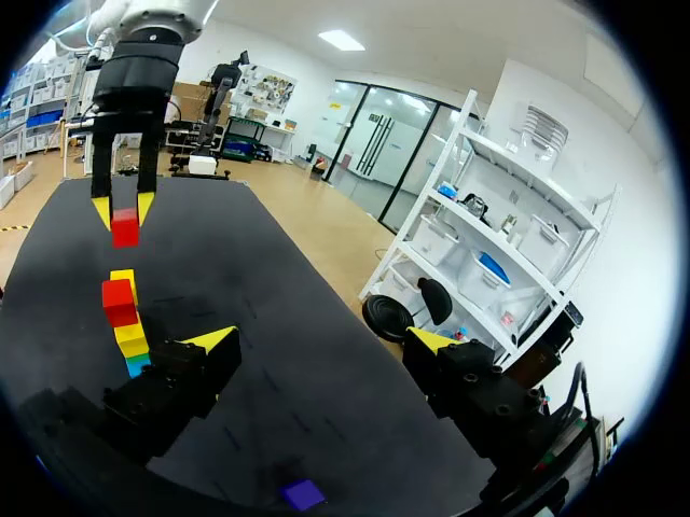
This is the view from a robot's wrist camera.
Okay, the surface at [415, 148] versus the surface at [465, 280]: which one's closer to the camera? surface at [465, 280]
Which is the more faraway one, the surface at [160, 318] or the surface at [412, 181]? surface at [412, 181]
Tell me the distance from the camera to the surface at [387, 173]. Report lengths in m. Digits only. 3.58
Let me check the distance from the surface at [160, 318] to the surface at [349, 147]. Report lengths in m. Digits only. 4.39
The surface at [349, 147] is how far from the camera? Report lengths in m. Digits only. 4.06
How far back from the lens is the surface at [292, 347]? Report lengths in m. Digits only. 0.31
